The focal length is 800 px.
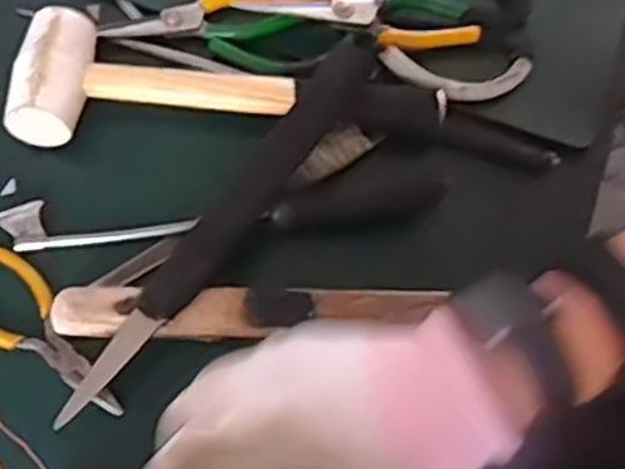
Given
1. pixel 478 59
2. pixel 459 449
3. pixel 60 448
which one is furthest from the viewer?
pixel 478 59

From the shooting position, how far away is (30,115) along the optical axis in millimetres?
453

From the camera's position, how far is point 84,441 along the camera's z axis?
411 mm

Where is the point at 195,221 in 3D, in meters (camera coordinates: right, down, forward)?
(-0.068, -0.007, 0.456)

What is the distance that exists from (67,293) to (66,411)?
0.07 meters

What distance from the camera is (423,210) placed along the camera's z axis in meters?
0.49

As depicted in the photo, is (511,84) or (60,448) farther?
(511,84)

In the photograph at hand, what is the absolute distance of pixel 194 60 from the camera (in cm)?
51.2

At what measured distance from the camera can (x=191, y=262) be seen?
0.44 meters

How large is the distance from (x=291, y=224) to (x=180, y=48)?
14.6 cm

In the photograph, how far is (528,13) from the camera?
52.5 centimetres

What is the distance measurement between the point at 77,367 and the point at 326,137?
0.655 feet

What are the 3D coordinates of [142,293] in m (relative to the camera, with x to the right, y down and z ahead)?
(-0.092, 0.032, 0.426)

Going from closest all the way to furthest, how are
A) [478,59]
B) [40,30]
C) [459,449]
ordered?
[459,449]
[40,30]
[478,59]

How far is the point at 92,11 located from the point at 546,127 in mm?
304

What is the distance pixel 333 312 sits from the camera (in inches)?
16.90

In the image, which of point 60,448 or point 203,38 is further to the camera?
point 203,38

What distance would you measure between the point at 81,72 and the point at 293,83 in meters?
0.13

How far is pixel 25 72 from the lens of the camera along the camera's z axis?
458 mm

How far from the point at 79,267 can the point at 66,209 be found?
0.04m

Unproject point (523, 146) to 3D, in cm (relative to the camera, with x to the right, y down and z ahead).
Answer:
(12.5, -5.2, 49.0)

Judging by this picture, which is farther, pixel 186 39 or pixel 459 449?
pixel 186 39

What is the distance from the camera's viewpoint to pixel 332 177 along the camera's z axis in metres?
0.48
